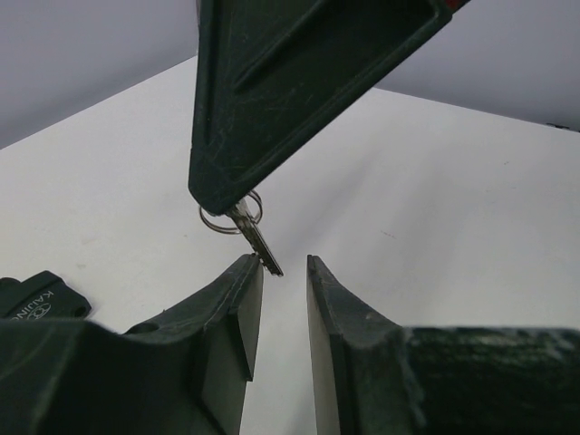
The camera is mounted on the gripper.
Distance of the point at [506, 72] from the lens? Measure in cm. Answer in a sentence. The camera sees the point at [506, 72] at a depth of 51.5cm.
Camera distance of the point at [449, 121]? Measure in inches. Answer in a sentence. The z-distance from the camera to the point at [449, 121] is 19.2in.
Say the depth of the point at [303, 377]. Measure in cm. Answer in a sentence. The point at [303, 377] lies at roughly 24.2cm from the camera.
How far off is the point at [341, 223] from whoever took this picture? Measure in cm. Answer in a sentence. In camera coordinates, the point at [341, 223] has a depth of 34.8cm.
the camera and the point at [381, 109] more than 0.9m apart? no
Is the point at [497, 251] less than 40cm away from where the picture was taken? yes
